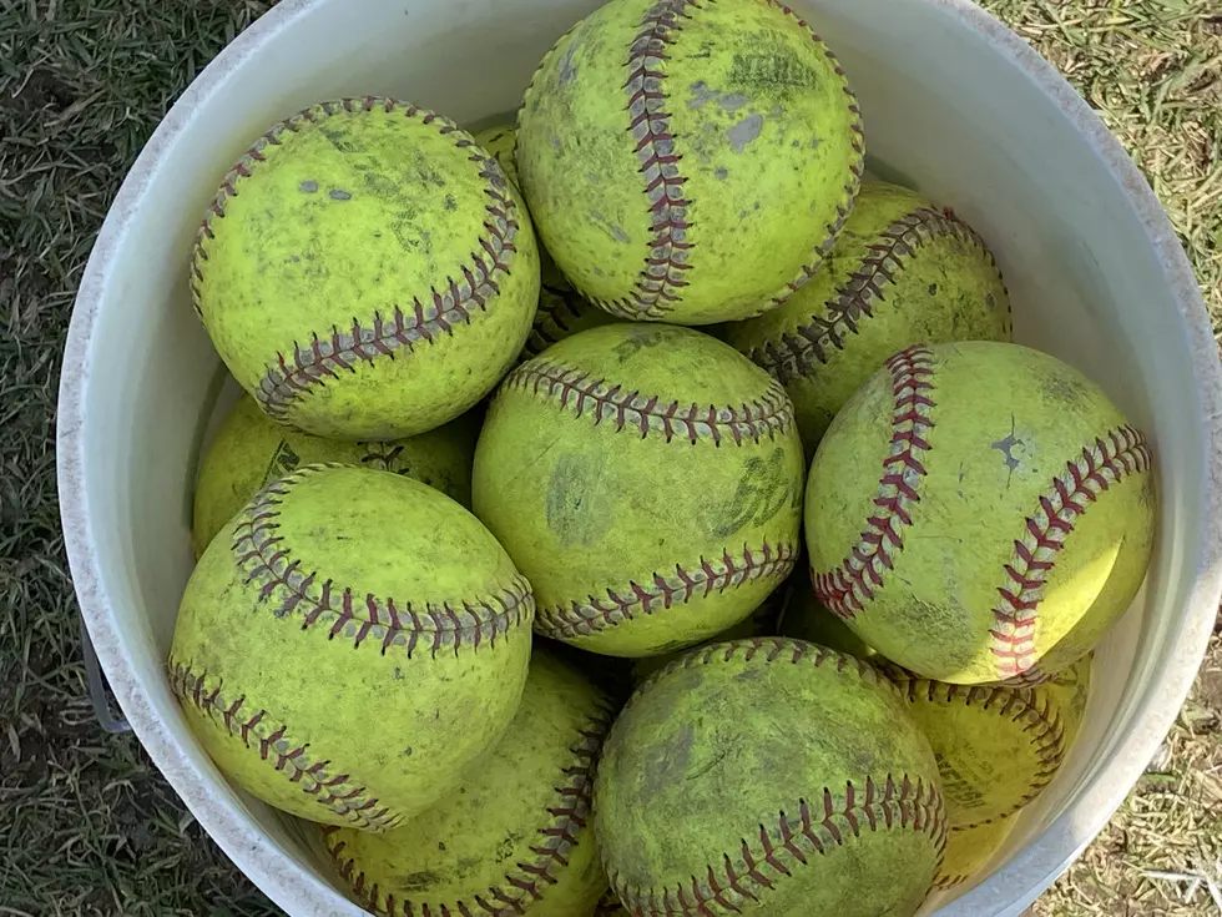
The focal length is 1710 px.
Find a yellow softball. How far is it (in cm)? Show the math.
Location: (351, 645)
Endpoints: (246, 787), (455, 503)
Apparent size = √((455 - 246)² + (787 - 503)²) = 353 px
Actual size ≈ 9.5 cm
Distance from the camera = focal length · actual size / apparent size = 1710 · 9.5 / 353 = 46.0 cm
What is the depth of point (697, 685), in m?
0.493
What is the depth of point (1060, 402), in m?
0.481
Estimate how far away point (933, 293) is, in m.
0.539
